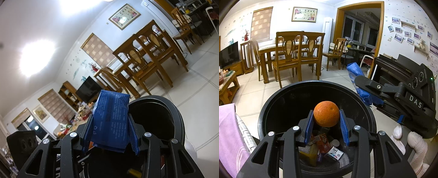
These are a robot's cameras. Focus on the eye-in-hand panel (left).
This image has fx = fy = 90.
(1) What's the camera depth reading for the blue packet at (111, 119) (meters)?
Solution: From the look of it, the blue packet at (111, 119) is 0.12 m from the camera.
(2) From this vantage point, how far off is the surface at (72, 115) (meters)?
Solution: The range from the camera to the surface at (72, 115) is 4.61 m.
(3) i need the depth for the surface at (186, 87)
In meters, please.
Solution: The camera's distance to the surface at (186, 87) comes out to 1.06 m.
(4) Where along the depth axis is the surface at (104, 61), counting from the camera (meters)?
Solution: The surface at (104, 61) is at a depth of 3.80 m.
